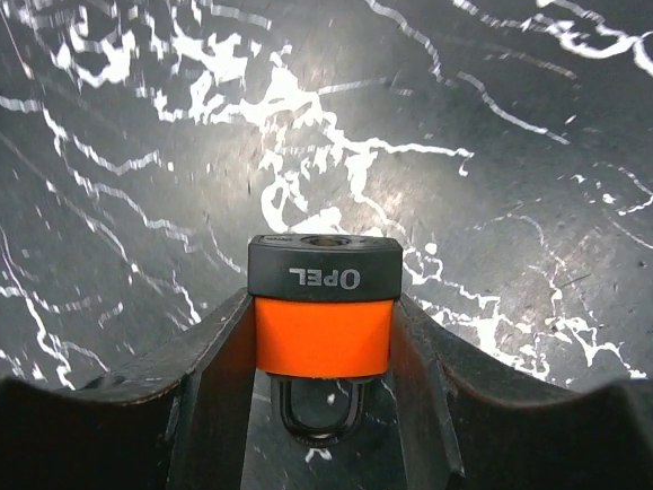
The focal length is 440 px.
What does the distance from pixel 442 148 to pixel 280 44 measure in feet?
0.29

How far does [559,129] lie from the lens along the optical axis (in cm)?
18.1

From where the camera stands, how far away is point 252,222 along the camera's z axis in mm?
190

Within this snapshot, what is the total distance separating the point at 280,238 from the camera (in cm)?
14.3

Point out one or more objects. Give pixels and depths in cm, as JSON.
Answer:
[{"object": "orange padlock", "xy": [323, 337], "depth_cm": 12.9}]

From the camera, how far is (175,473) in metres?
0.07

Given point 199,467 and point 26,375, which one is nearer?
point 199,467

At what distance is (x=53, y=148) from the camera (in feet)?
0.68

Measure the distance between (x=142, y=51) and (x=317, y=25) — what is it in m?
0.09

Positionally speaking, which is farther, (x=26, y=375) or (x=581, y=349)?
(x=26, y=375)

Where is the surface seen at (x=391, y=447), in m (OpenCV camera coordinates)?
(0.025, 0.078, 0.168)

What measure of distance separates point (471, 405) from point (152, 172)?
0.586 ft

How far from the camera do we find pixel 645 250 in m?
0.17

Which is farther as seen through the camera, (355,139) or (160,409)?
(355,139)

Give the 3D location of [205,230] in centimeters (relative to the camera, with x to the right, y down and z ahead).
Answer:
(-5.2, -0.6, 19.2)

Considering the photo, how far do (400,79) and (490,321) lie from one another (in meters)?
0.11

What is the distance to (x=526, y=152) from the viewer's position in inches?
7.14

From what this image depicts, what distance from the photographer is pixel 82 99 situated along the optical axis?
210mm
